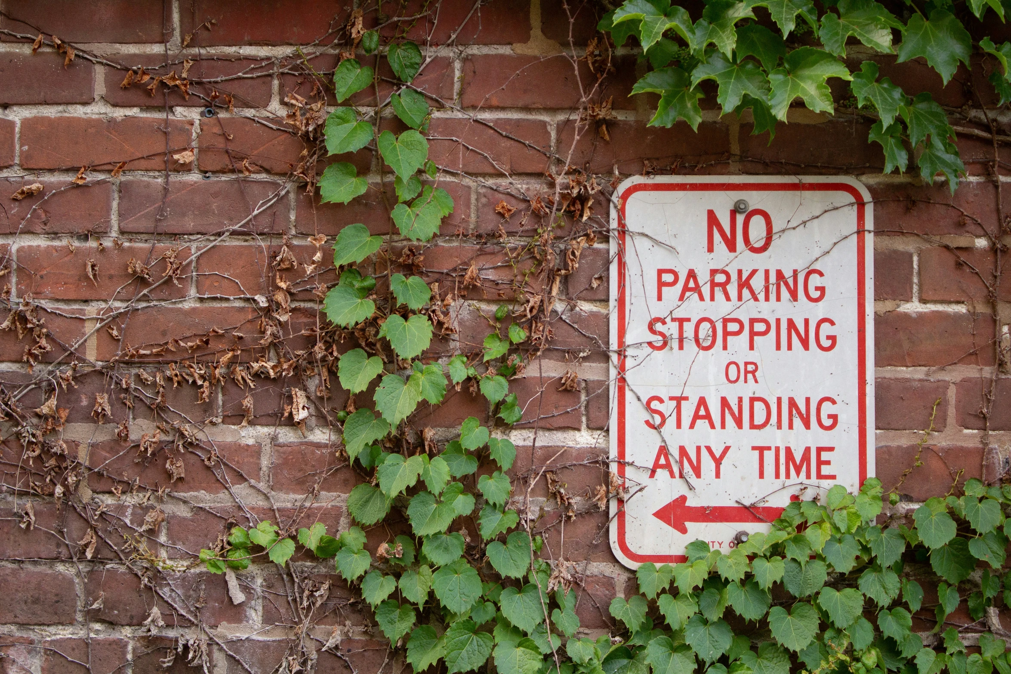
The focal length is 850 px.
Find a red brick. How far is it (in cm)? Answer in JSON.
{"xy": [108, 276], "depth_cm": 100.5}
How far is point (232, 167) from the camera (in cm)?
100.1
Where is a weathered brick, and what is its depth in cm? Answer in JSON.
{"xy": [103, 142], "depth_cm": 99.8}
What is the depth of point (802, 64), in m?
0.916
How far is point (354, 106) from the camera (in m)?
0.997
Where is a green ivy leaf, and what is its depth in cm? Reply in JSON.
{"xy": [805, 80], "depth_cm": 91.0}
